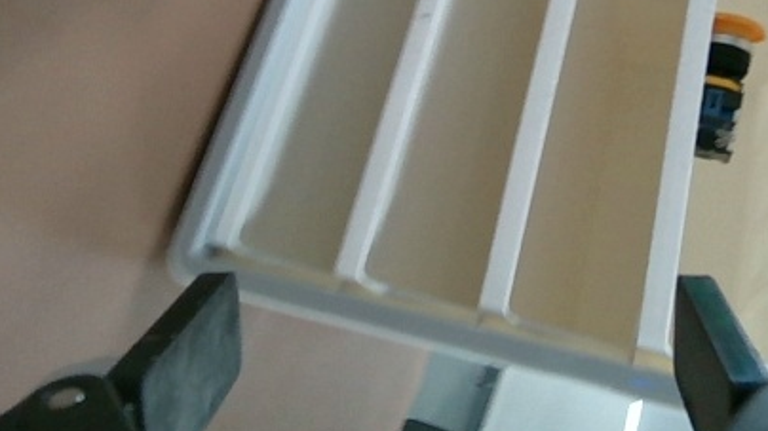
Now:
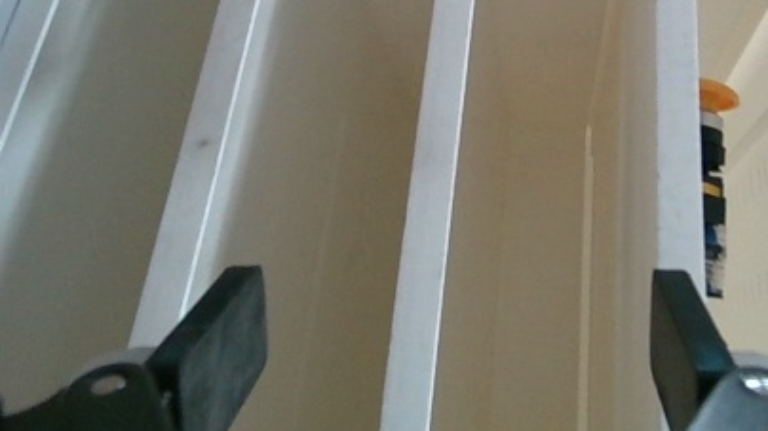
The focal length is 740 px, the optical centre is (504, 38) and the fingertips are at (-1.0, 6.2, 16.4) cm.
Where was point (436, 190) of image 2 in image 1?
[544, 90]
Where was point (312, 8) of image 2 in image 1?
out of view
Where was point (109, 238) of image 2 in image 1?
[353, 92]
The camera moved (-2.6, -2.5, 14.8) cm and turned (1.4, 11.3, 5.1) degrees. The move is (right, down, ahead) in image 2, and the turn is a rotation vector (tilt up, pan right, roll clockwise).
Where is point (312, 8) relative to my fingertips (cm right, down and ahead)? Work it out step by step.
In image 1: out of view, so can't triangulate
Estimated depth ≈ 27.3 cm
Right of the camera = (x − centre x) × depth / focal length = (312 − 504) × 27.3 / 740 = -7.1 cm
Down from the camera = (y − centre y) × depth / focal length = (8 − 38) × 27.3 / 740 = -1.1 cm
From the fingertips = (right, down, depth) − fingertips = (-7.1, -1.1, 27.3) − (-1.0, 6.2, 16.4) = (-6.1, -7.3, 10.9) cm
Is that point where the fingertips would close? no
